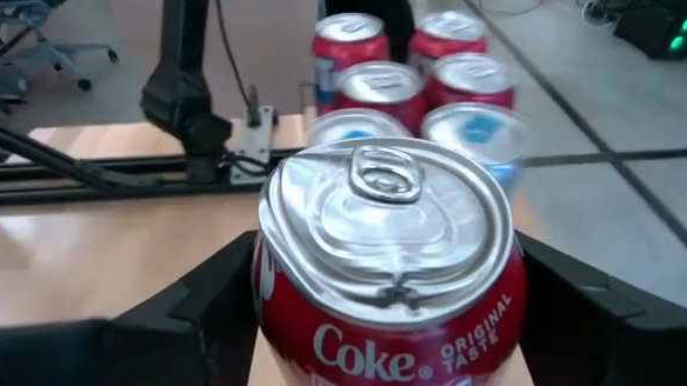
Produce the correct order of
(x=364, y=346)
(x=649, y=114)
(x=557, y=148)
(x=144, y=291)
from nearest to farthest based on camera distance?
(x=364, y=346), (x=144, y=291), (x=557, y=148), (x=649, y=114)

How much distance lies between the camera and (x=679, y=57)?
264.4cm

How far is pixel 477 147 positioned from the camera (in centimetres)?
18.9

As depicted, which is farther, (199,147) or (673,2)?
(673,2)

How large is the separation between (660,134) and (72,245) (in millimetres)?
2571

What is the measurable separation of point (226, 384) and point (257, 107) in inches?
24.63

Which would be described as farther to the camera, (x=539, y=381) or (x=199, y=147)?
(x=199, y=147)

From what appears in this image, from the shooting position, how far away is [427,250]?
0.074 m

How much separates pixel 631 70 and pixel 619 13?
0.896m

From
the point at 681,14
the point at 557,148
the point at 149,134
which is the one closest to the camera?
the point at 149,134

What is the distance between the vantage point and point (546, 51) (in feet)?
9.074

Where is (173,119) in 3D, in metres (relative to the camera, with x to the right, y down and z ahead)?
(-0.202, -0.087, 0.451)

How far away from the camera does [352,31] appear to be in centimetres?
31.7

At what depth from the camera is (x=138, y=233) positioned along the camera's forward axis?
1.664ft

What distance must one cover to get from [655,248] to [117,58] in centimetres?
318.8

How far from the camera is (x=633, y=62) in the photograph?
2.620 metres

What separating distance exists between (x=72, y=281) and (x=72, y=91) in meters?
2.365

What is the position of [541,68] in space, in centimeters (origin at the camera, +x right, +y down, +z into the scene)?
(133.5, -83.6, 256.2)

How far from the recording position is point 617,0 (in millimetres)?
3164

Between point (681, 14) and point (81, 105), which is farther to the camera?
point (681, 14)

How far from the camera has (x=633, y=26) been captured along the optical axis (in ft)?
9.212

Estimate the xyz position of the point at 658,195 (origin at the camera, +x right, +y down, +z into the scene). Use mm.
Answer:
(1386, 13, 1673)

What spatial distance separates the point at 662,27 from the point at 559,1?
107.6 cm
